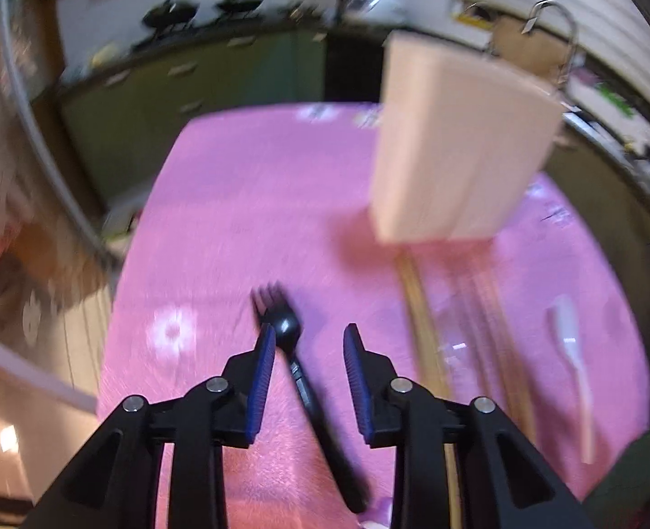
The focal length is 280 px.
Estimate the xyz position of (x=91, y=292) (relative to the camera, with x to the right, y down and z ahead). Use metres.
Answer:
(-0.802, 0.098, 0.715)

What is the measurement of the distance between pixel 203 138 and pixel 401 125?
300 millimetres

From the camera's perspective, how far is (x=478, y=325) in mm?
190

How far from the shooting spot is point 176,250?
216mm

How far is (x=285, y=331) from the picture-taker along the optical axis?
0.17 m

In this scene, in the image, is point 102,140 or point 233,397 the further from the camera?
point 102,140

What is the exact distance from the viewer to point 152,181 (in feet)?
4.32

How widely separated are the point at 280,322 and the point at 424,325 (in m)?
0.10

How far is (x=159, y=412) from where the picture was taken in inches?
2.53

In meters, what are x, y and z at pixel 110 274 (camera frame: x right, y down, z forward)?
(-0.945, 0.042, 0.974)

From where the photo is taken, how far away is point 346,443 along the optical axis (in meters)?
0.14

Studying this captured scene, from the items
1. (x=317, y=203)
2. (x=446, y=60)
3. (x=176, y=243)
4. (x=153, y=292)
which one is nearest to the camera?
(x=446, y=60)

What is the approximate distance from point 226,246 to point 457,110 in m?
0.20

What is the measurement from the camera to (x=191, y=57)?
0.96m

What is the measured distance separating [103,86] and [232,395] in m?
1.46

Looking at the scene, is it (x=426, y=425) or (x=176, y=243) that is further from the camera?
(x=176, y=243)

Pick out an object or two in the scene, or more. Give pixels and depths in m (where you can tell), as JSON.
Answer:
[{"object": "white spoon", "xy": [570, 353]}, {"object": "holder", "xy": [456, 147], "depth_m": 0.155}]

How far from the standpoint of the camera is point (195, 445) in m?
0.05
